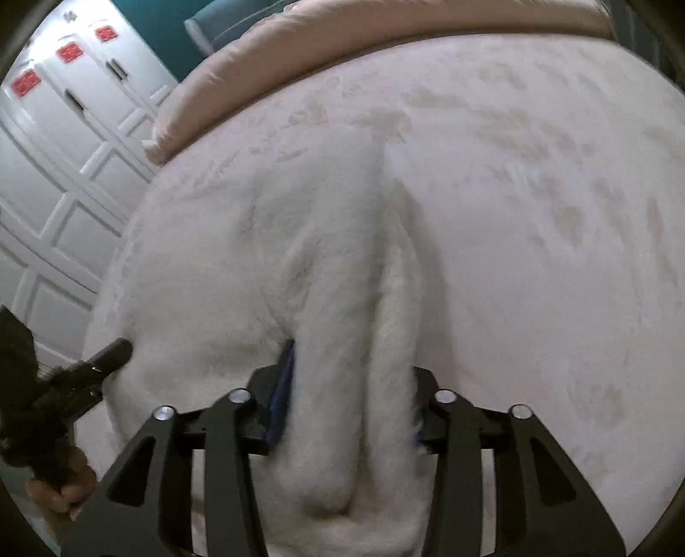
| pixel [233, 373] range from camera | 15.1 centimeters |
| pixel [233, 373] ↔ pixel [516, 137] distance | 27.1 centimeters |
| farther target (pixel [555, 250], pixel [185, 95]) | pixel [185, 95] |
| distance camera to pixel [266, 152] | 30.0 centimeters |
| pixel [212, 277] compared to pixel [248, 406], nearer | pixel [248, 406] |
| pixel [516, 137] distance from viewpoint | 15.3 centimeters |
